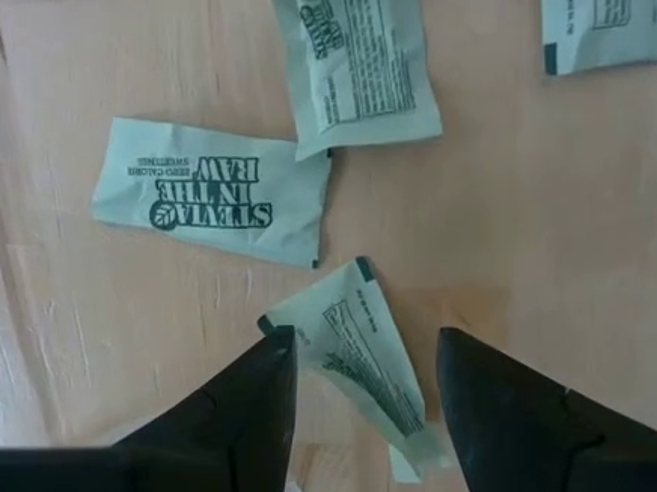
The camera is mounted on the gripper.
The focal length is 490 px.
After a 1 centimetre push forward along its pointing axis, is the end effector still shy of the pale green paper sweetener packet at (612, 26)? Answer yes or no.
Yes
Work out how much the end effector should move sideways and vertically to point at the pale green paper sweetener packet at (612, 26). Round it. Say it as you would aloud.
Right: five centimetres, up: seven centimetres
